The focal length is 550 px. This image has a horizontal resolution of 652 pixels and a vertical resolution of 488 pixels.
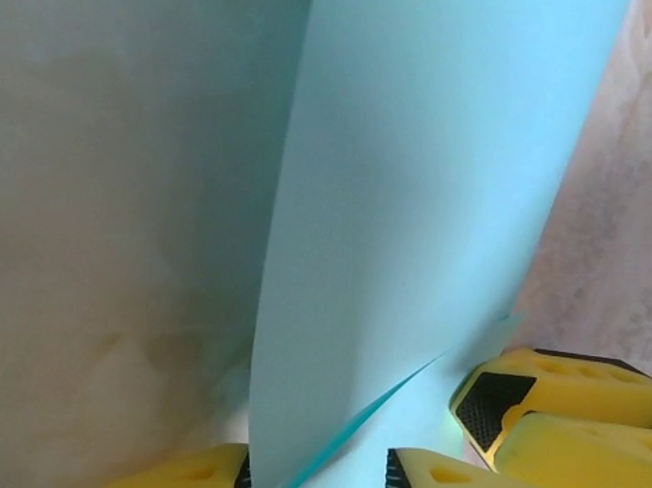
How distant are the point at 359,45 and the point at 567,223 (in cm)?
10.7

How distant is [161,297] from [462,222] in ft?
0.208

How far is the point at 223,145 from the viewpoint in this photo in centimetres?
7.3

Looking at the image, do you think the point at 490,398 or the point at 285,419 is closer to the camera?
the point at 285,419

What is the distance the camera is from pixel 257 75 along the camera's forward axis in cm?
7.2

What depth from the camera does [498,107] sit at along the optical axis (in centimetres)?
10.7

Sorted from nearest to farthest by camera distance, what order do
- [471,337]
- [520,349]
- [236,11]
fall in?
[236,11] < [471,337] < [520,349]

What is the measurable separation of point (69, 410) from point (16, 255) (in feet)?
0.078

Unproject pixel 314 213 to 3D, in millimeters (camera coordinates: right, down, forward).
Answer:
(-2, -5, 85)

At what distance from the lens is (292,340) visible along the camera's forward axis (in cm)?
9.1

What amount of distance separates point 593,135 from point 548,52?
0.152 feet

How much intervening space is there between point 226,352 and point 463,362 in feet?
0.234

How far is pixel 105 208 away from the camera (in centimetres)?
6.5

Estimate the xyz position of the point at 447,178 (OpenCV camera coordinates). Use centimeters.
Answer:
(2.3, -1.2, 10.4)

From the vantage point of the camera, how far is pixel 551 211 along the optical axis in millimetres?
149

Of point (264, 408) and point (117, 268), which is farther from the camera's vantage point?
point (264, 408)

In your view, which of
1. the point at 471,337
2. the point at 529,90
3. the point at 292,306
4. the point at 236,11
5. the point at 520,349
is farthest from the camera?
the point at 520,349

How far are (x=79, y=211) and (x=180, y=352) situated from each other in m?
0.027

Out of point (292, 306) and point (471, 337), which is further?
point (471, 337)

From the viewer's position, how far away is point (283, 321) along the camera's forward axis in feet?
0.293

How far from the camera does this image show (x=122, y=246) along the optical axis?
68mm

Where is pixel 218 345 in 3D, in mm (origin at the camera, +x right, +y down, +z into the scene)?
(-17, 16, 85)

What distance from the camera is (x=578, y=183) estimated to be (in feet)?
0.507
